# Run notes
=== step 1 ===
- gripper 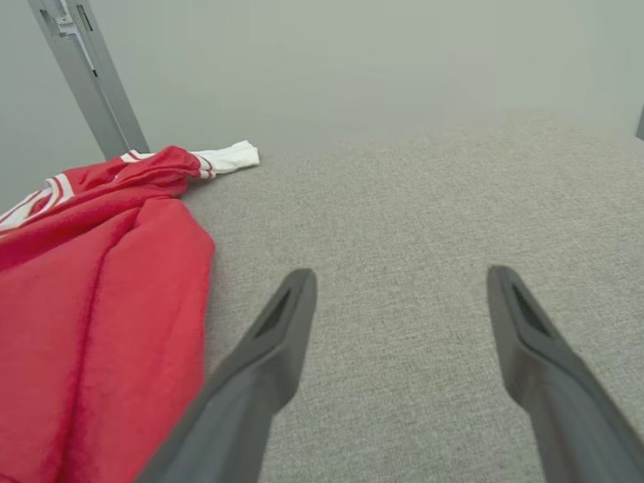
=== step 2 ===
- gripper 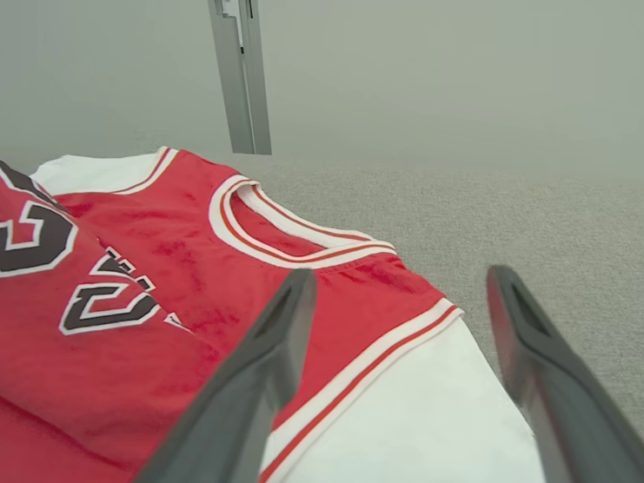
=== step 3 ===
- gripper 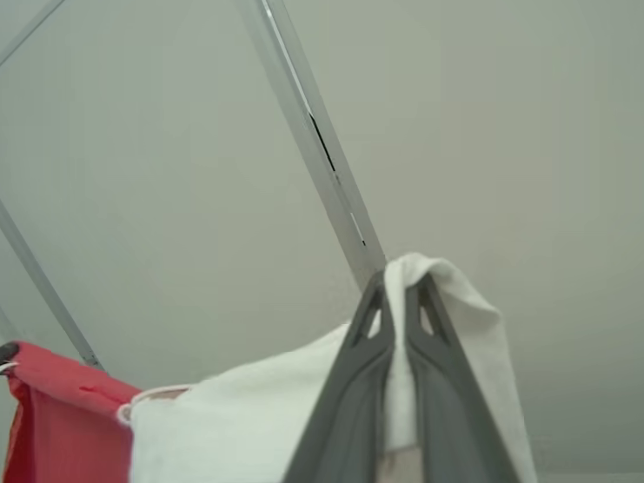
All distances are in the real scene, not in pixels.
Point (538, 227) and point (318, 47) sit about 37 centimetres from each other.
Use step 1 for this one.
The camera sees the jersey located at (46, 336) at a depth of 22 centimetres.
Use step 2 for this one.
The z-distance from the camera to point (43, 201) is 25 centimetres.
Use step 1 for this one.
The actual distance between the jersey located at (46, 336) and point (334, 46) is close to 62 centimetres.
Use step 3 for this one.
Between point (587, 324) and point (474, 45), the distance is 38 centimetres.
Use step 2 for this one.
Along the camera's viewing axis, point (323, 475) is 18 centimetres out.
